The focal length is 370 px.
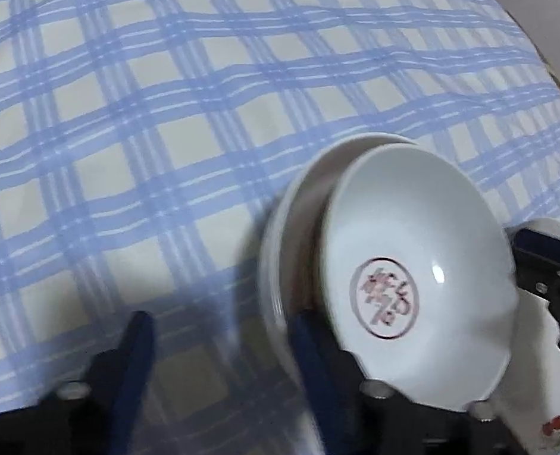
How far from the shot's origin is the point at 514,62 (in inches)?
14.42

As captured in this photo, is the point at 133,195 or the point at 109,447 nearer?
the point at 109,447

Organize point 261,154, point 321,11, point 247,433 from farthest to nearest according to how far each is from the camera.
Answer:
point 321,11 → point 261,154 → point 247,433

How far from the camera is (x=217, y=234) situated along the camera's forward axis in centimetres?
18.3

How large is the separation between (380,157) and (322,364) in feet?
0.297

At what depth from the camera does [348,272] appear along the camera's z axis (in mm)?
166

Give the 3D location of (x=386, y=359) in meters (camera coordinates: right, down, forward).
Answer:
(0.052, 0.062, 0.161)

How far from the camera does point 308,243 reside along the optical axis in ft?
0.411

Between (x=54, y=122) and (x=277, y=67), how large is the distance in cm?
14.6

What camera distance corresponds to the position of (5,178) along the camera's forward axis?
0.158 meters

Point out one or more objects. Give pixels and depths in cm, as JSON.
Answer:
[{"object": "blue checked cloth", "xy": [87, 125], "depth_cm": 18.0}, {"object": "red seal", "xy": [385, 299], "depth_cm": 17.1}]

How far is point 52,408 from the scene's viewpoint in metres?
0.062

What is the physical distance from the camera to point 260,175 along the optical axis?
0.654ft

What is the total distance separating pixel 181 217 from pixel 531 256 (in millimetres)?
181

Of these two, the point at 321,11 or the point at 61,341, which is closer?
the point at 61,341

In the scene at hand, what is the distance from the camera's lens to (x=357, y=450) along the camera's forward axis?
0.066 metres

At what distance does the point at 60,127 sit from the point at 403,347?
0.218 metres

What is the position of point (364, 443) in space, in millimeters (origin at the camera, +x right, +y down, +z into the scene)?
(19, 45, 67)
